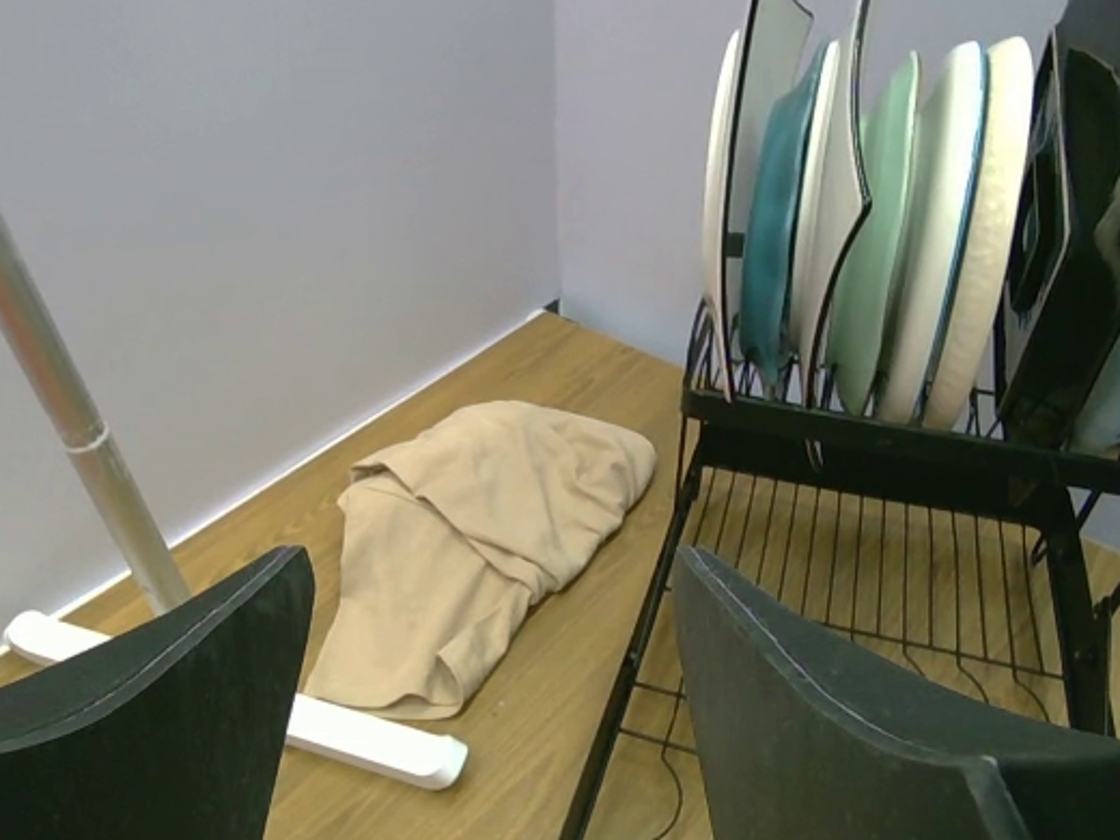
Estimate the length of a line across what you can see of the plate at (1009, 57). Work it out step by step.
Physical size ≈ 18.3 cm
Opposite edges: (949, 428), (1019, 38)
Size in pixels = sqrt((1019 - 949)^2 + (428 - 38)^2) = 396 px
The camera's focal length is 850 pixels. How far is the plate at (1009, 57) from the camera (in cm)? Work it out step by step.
Depth = focal length * physical size / size in pixels = 850 * 18.3 / 396 = 39.3 cm
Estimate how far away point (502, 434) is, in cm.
75.7
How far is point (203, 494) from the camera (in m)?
0.744
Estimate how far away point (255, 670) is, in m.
0.121
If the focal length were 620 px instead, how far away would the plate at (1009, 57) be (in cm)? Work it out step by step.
Depth = focal length * physical size / size in pixels = 620 * 18.3 / 396 = 28.7 cm
